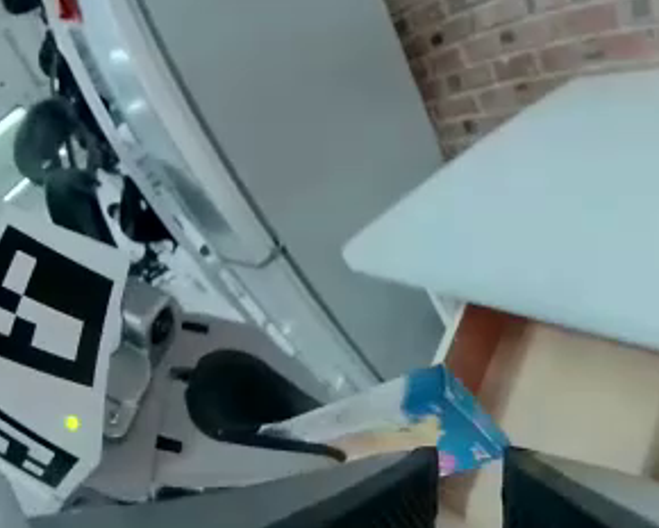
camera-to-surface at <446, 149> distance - 92.4 centimetres
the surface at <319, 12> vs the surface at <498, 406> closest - The surface at <498, 406>
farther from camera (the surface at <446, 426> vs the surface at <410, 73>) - The surface at <410, 73>
